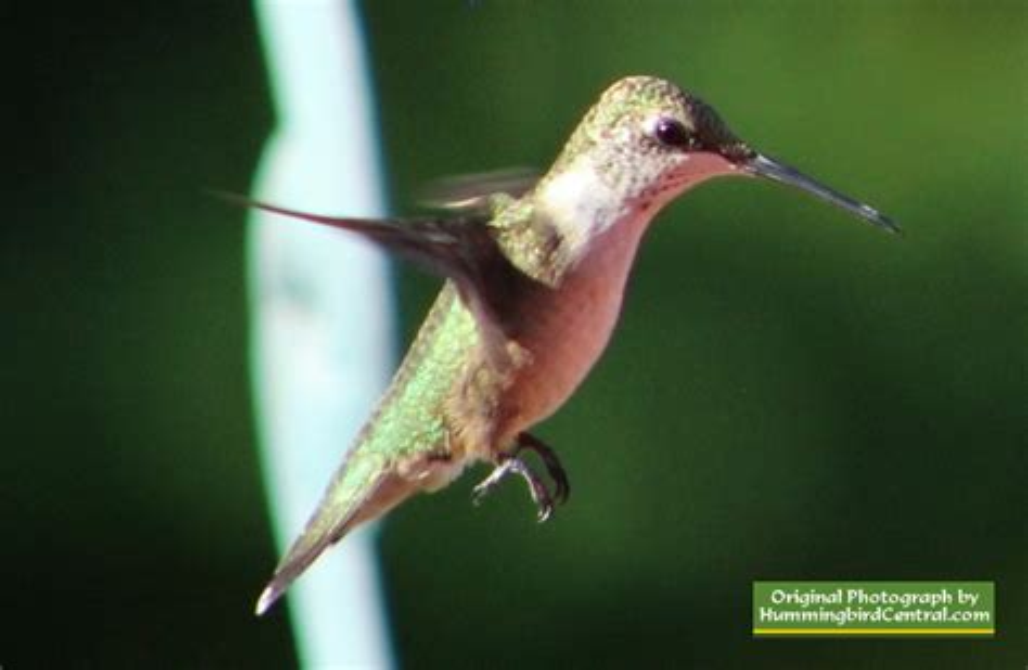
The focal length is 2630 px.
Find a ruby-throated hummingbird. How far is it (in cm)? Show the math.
Pixel: (523, 304)
Endpoints: (257, 610), (699, 102)
Size in the image = √((699 − 257)² + (610 − 102)²) = 673 px
Real size ≈ 7.4 cm
Distance = focal length × real size ÷ size in the image = 2630 × 7.4 ÷ 673 = 28.9 cm
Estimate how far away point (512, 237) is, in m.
0.294
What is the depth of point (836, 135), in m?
0.406
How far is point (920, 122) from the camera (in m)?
0.409
